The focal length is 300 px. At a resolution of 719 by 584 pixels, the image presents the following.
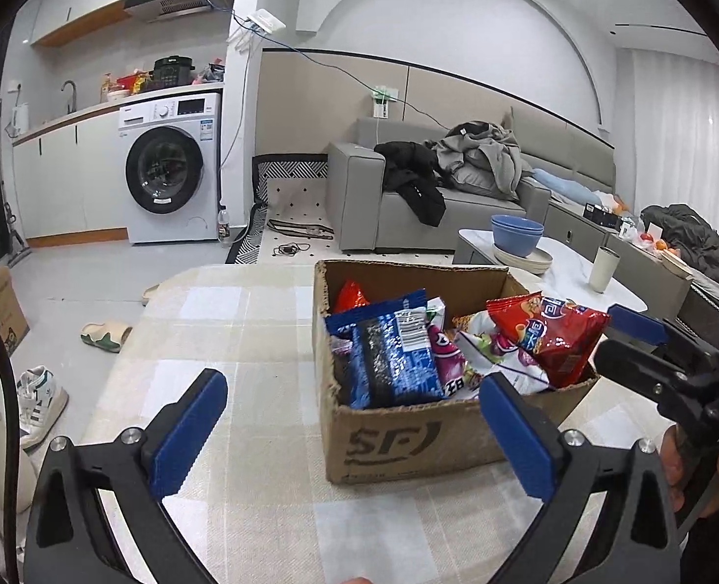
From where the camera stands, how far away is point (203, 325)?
0.426 m

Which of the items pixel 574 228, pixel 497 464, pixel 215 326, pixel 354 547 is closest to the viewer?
pixel 354 547

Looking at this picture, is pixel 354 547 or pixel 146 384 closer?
pixel 354 547

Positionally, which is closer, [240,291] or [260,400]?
[260,400]

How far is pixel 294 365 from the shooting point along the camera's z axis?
1.262 feet

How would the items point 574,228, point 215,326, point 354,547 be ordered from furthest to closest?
point 574,228 > point 215,326 > point 354,547

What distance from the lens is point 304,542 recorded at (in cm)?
19.2

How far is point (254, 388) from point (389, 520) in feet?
0.705

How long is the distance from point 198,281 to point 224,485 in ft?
1.348

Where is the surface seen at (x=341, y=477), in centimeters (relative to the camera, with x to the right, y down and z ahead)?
(-1.6, 16.9, 24.1)

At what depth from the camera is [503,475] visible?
0.262 m

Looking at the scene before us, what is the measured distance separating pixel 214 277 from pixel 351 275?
331 millimetres

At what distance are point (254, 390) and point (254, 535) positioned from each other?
17.8 centimetres

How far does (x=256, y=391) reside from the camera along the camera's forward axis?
0.337 metres

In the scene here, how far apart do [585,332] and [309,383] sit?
31.0 cm

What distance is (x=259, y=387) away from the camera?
0.344m

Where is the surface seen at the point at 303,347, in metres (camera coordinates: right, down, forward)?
(-0.078, 0.077, 0.418)

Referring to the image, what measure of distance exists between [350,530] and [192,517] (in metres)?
0.144

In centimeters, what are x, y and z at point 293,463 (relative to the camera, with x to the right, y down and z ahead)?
(-6.5, 17.0, 26.3)

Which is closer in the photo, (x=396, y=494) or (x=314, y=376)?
(x=396, y=494)

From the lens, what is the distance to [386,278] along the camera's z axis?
14.90 inches

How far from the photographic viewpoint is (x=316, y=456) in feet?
0.901

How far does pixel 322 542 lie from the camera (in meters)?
0.195
